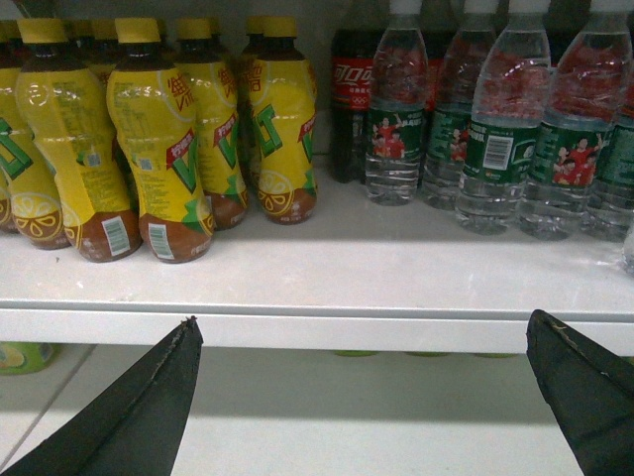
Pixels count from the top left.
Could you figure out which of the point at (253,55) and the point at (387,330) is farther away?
point at (253,55)
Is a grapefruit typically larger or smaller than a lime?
A grapefruit is typically larger than a lime.
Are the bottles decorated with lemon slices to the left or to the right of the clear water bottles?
Left
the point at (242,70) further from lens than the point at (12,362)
no
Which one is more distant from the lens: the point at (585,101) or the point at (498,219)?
point at (498,219)
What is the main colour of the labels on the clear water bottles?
Dark green
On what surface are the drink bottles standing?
The bottles are standing on a white shelf.
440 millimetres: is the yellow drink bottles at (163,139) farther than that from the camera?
no
